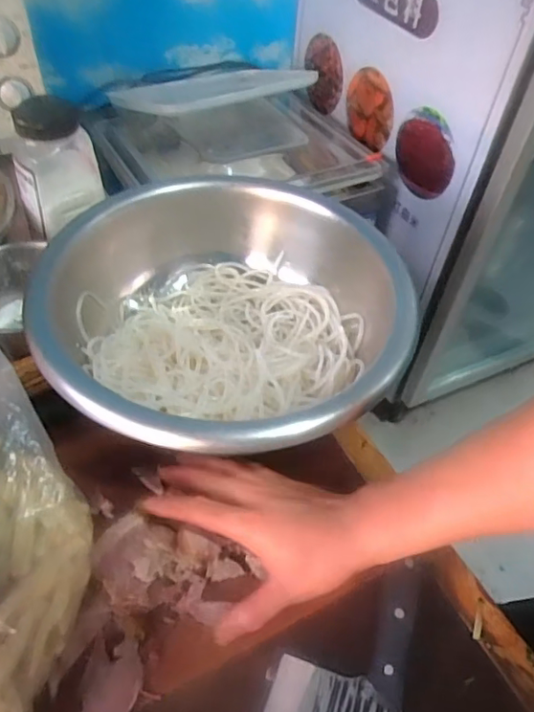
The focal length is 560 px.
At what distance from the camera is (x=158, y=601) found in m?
0.438

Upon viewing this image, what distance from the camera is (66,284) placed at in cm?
54.3

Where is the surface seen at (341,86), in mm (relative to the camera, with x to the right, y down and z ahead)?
(172, -625, 1302)

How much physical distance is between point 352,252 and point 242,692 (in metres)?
0.457

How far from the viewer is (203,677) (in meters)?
0.411

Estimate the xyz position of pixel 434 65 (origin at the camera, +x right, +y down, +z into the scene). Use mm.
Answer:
(320, -554, 1070)

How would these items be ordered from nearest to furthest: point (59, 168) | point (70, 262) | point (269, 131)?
point (70, 262)
point (59, 168)
point (269, 131)

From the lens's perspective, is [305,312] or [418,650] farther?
[305,312]

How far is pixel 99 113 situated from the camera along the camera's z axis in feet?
3.698

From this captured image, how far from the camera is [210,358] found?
54.0 centimetres

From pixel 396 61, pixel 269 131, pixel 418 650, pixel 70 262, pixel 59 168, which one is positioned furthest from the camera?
pixel 269 131

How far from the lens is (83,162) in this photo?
0.629 m

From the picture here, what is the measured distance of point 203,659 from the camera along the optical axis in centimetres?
41.7

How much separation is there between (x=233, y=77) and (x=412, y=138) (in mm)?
508

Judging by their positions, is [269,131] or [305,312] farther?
[269,131]

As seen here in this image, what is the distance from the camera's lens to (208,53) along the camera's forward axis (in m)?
1.318

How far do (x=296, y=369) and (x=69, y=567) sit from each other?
0.859 ft

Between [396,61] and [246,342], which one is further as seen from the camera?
[396,61]

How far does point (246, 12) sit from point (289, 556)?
1302 mm

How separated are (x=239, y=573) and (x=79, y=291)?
30.7cm

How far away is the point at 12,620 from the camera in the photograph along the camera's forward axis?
0.379 meters

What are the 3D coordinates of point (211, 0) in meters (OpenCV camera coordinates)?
(-0.123, -0.780, 1.232)

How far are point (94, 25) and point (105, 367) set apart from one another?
0.927m
